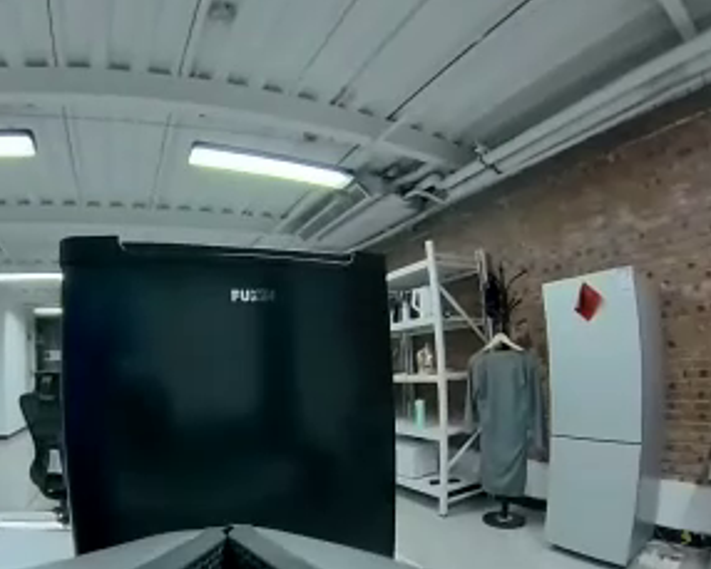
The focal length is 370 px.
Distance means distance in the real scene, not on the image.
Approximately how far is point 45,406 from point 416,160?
3405 millimetres

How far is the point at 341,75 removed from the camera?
2315mm

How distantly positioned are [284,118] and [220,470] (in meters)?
2.40

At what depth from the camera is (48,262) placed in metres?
3.59

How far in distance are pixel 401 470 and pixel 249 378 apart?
288.7cm

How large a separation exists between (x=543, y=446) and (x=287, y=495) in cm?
239.0

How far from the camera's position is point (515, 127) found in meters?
3.06

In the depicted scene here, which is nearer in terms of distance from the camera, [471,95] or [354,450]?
[354,450]

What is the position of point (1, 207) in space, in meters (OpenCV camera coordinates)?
(-3.289, -0.918, 2.586)

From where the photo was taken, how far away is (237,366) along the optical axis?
1.262ft

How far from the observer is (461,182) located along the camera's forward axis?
3093 mm

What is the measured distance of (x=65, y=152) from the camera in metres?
2.27

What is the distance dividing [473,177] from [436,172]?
34.5 cm

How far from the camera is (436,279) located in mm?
2822

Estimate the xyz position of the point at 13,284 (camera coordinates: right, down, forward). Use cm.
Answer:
(-417.7, -16.4, 343.8)

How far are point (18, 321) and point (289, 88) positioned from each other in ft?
14.01

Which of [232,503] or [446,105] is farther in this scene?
[446,105]

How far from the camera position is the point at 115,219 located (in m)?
3.25

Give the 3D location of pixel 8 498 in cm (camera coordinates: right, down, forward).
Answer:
(-275.3, 173.5, 187.4)

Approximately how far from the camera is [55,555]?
40.3cm

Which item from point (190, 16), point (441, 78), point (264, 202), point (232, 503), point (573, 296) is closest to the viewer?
point (232, 503)

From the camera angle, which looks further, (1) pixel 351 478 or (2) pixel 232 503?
(1) pixel 351 478

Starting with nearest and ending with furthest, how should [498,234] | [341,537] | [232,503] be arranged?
[232,503] → [341,537] → [498,234]
